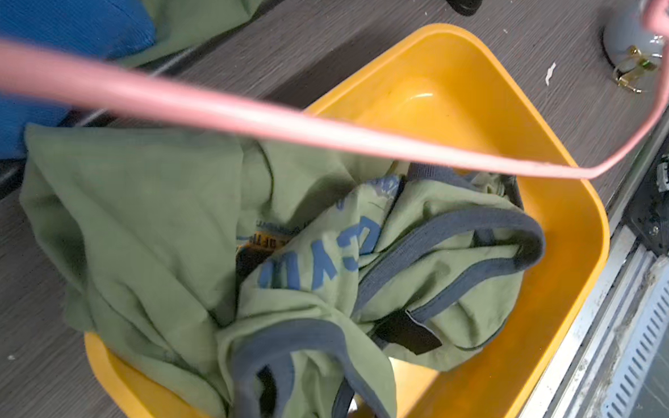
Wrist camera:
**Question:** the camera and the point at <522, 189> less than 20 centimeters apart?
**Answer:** no

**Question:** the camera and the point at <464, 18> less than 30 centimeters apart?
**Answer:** no

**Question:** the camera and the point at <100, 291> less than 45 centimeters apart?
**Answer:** yes

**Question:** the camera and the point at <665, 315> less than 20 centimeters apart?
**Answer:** no

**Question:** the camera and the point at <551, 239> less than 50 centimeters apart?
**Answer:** yes

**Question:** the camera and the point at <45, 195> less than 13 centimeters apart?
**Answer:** no

